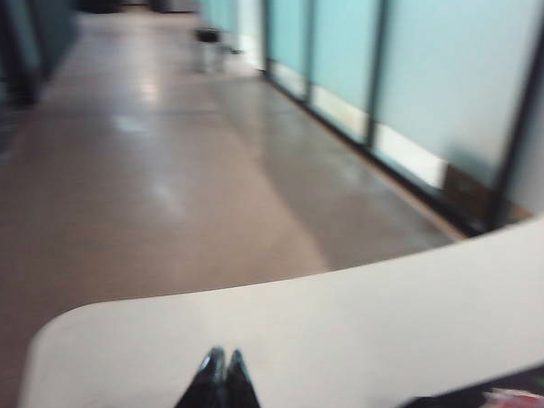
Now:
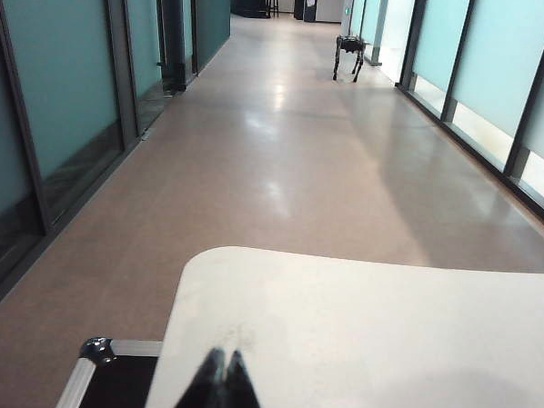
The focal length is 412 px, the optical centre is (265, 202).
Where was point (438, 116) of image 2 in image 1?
[301, 99]
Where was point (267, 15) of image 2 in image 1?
[118, 9]
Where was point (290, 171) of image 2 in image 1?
[171, 175]
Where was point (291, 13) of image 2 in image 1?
[143, 5]
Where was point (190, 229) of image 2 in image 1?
[71, 258]
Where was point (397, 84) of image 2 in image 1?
[259, 71]
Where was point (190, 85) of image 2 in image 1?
[43, 97]
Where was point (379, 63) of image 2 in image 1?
[240, 51]
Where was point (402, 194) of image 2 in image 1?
[281, 180]
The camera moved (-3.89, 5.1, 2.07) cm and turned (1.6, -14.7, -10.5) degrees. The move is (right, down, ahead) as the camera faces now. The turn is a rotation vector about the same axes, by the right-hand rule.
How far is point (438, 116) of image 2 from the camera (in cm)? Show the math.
Same point in image 1: (301, 99)
Lens distortion: small
Corrected for the turn = (301, 99) rotated by (-1.6, 14.7, 10.5) degrees = (430, 124)
Shift in x = 430 − 438 = -8 px, too small to triangulate
Depth by eye ≈ 299.6 cm
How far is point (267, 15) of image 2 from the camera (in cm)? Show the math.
Same point in image 1: (118, 9)
Lens distortion: small
Corrected for the turn = (118, 9) rotated by (-1.6, 14.7, 10.5) degrees = (264, 18)
Shift in x = 264 − 267 = -3 px, too small to triangulate
Depth by eye ≈ 642.7 cm
